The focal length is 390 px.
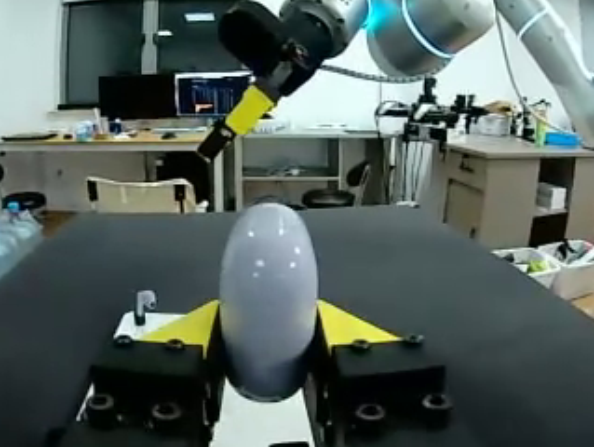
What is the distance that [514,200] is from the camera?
175.5 cm

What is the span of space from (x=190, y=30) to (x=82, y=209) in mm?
1584

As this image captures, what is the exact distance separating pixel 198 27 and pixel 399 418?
306.3cm

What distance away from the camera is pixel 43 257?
1.528ft

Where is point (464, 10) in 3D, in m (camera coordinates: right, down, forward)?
(0.189, -0.222, 0.353)

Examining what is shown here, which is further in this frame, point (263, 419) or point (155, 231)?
point (155, 231)

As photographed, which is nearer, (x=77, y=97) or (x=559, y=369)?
(x=559, y=369)

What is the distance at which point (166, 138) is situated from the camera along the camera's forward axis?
2.183 meters

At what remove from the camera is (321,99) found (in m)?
2.696

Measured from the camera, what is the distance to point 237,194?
99.75 inches

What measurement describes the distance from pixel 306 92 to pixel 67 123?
183.8 cm

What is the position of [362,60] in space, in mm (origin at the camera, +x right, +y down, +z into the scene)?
(495, -1176, 2671)

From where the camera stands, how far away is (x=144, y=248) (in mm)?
539

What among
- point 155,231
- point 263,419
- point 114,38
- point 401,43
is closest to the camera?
point 263,419

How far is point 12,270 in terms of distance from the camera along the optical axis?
416mm

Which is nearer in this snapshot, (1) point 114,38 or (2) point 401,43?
(2) point 401,43

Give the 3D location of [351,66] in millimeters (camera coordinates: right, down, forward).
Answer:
(409, -1132, 2677)

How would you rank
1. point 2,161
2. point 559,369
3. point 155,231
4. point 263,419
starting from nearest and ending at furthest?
point 263,419 → point 559,369 → point 155,231 → point 2,161

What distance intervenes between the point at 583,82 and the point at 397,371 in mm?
708

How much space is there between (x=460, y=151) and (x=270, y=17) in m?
1.796

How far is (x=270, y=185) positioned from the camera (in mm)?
2671

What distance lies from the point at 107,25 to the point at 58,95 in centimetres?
68.7

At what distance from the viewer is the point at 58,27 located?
2.356 meters
